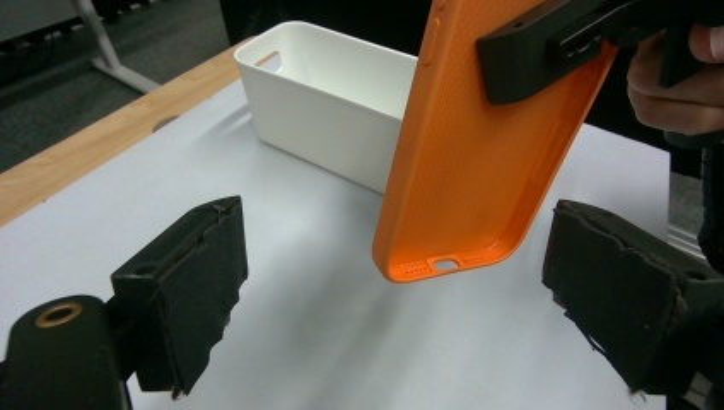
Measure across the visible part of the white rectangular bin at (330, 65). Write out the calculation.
Actual size ≈ 12.6 cm
Edges: (298, 155), (337, 33)
Size in the image = sqrt((337 - 298)^2 + (155 - 33)^2) = 128 px
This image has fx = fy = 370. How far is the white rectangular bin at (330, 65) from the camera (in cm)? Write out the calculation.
Distance from the camera = focal length * actual size / size in the image = 370 * 12.6 / 128 = 36.4 cm
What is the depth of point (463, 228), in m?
0.16
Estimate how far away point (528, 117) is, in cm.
13.7
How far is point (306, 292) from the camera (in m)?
0.28
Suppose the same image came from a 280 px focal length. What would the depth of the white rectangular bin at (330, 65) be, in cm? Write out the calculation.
Distance from the camera = focal length * actual size / size in the image = 280 * 12.6 / 128 = 27.6 cm
